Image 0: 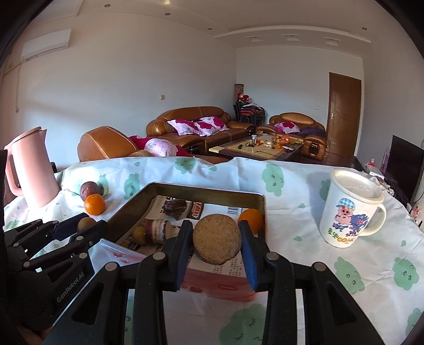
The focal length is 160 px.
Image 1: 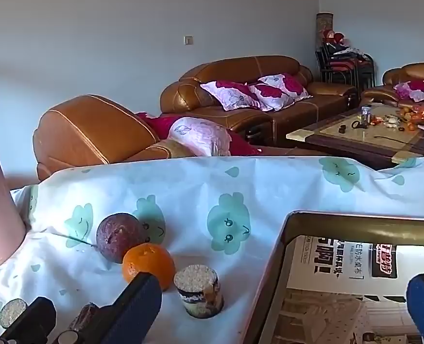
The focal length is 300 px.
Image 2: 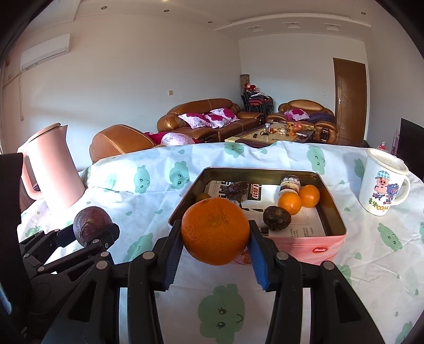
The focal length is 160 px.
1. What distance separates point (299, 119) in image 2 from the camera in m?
I'd say 2.851 m.
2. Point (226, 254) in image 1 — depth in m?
I'd say 0.271 m.
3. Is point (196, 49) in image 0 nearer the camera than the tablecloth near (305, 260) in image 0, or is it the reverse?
Closer: the tablecloth near (305, 260) in image 0
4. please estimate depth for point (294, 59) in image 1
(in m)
3.546 m or so.
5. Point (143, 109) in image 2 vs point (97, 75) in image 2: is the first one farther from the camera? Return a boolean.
true
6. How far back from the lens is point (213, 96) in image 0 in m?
Looks like 3.534 m.
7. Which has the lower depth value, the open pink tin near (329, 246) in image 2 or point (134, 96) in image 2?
The open pink tin near (329, 246) in image 2 is in front.
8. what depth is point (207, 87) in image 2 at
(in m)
The camera is 3.141 m from point (207, 87) in image 2.
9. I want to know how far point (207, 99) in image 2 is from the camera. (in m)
The camera is 3.028 m from point (207, 99) in image 2.
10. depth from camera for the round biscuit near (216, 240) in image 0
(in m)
Roughly 0.099 m from the viewpoint.
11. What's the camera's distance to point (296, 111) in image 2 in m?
About 2.976 m from the camera.
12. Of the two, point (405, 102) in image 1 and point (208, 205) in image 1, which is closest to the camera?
Closer: point (208, 205) in image 1
